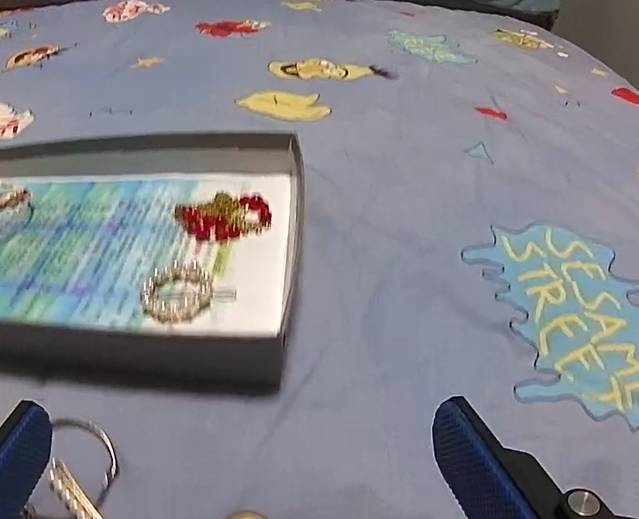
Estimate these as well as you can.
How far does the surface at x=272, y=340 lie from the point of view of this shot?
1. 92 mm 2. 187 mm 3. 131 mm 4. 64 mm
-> 2
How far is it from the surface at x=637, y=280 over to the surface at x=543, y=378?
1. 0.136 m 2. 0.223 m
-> 1
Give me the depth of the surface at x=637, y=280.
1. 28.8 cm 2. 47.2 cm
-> 1
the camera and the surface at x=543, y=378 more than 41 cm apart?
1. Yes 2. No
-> 2
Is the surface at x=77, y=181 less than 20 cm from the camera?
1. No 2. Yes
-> 1
